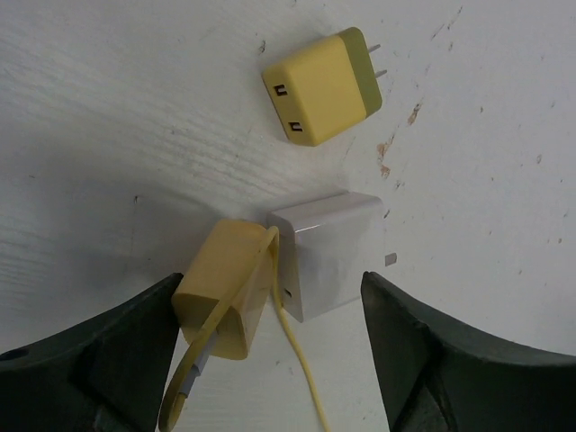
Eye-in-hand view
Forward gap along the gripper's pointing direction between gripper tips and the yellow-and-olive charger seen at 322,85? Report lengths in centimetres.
approximately 6.6 centimetres

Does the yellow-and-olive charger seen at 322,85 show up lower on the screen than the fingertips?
nope

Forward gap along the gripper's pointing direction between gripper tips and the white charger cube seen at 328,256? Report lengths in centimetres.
approximately 2.1 centimetres

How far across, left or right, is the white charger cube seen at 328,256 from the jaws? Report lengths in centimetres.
right 2.6 centimetres

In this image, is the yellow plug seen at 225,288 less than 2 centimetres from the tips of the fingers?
nope

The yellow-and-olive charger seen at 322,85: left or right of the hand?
right

